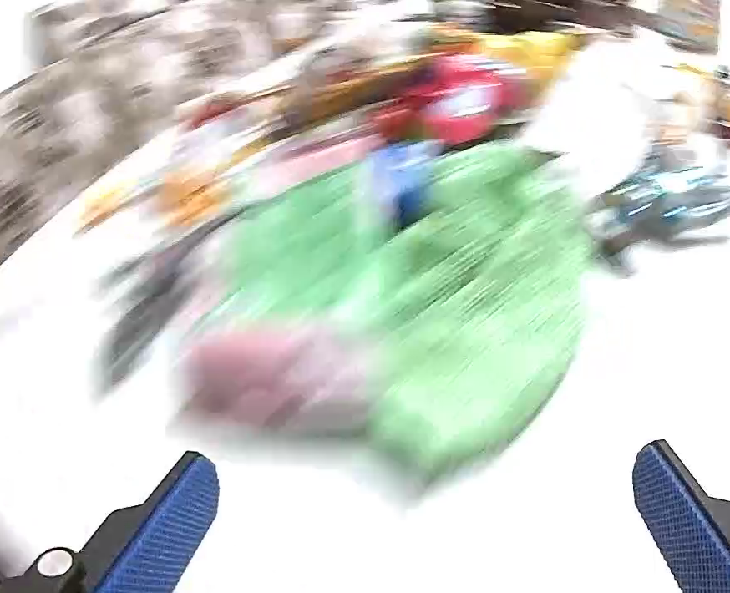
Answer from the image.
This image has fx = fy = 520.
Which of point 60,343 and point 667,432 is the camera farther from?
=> Of the two, point 60,343 and point 667,432, the farther is point 60,343.
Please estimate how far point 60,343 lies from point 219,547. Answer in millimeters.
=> Straight-line distance, point 60,343 to point 219,547: 238 millimetres.
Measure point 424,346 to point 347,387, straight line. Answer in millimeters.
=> Going straight from point 424,346 to point 347,387 covers 41 millimetres.
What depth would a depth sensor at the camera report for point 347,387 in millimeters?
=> The camera sees point 347,387 at a depth of 233 millimetres.
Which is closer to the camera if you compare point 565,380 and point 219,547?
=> Of the two, point 565,380 and point 219,547, the one nearest the camera is point 219,547.
